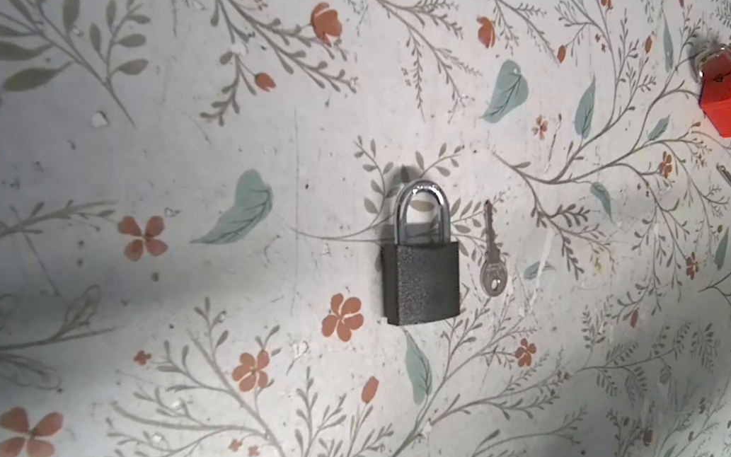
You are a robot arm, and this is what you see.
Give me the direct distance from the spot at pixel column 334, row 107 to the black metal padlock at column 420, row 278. About 2.5 in, straight-line.
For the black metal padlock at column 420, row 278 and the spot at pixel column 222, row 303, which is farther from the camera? The black metal padlock at column 420, row 278.
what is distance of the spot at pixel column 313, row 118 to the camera Approximately 6.6 in.
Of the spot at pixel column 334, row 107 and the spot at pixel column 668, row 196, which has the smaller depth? The spot at pixel column 334, row 107 is in front.
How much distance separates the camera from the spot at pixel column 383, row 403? Depth: 7.1 in.
